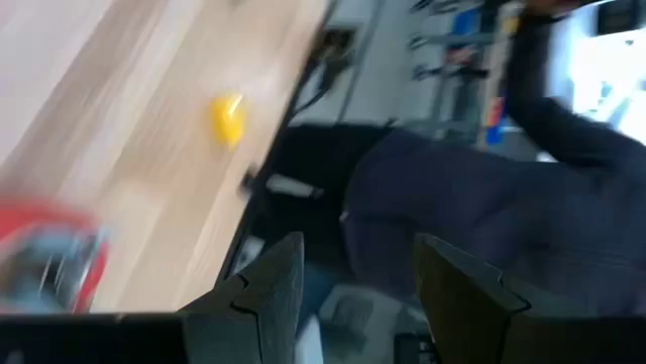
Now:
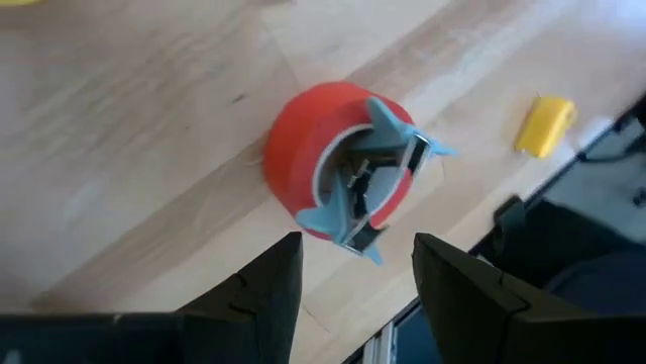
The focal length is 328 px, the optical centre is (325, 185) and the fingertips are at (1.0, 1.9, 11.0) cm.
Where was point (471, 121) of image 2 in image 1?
[165, 151]
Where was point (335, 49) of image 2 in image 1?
out of view
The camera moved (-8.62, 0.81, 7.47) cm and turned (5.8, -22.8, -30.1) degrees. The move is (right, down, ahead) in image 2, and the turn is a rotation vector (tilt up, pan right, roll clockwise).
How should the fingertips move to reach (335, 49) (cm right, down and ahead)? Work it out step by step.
In image 1: out of view, so can't triangulate
Depth by eye ≈ 12.1 cm
Right of the camera = (x − centre x) × depth ÷ focal length = (335 − 325) × 12.1 ÷ 328 = 0.4 cm
Down from the camera = (y − centre y) × depth ÷ focal length = (49 − 185) × 12.1 ÷ 328 = -5.0 cm
From the fingertips = (right, down, depth) − fingertips = (0.4, -5.0, 12.1) − (1.0, 1.9, 11.0) = (-0.6, -6.9, 1.1) cm
Is that point where the fingertips would close? no
